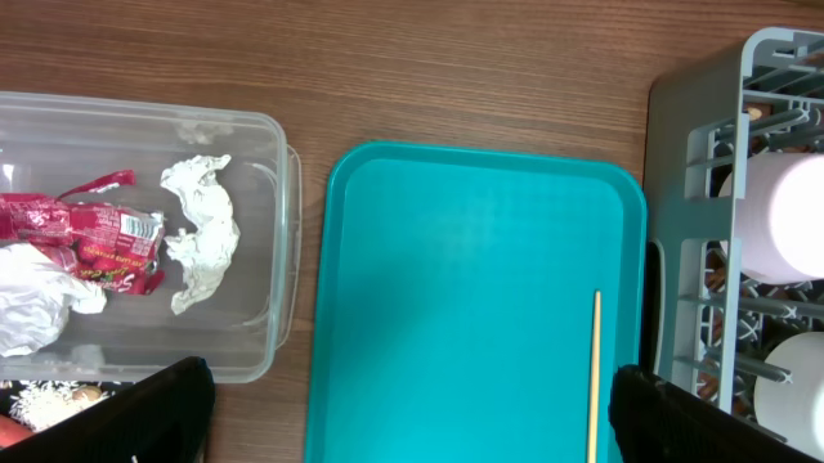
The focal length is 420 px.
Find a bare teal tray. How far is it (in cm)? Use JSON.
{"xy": [479, 238], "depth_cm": 40.1}
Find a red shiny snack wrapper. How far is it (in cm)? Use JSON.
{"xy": [98, 238], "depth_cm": 34.7}
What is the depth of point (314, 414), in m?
0.377
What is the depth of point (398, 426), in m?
0.389
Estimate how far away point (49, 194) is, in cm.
36.6
